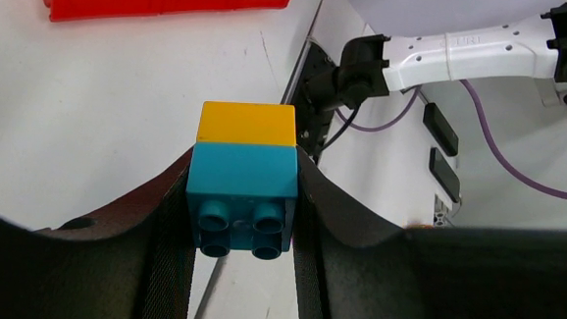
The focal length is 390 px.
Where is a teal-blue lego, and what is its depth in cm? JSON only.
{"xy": [244, 182], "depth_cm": 10.8}
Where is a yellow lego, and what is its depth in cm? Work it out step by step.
Location: (245, 123)
Edge pixels: (200, 121), (294, 125)
Size in pixels = sqrt((294 - 200)**2 + (125 - 121)**2) = 94 px
Physical size ~ 3.0 cm
Depth = focal length * physical size / size in pixels = 390 * 3.0 / 94 = 12.4 cm
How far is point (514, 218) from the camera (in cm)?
141.6
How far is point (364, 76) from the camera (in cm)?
53.3
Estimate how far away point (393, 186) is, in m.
0.778
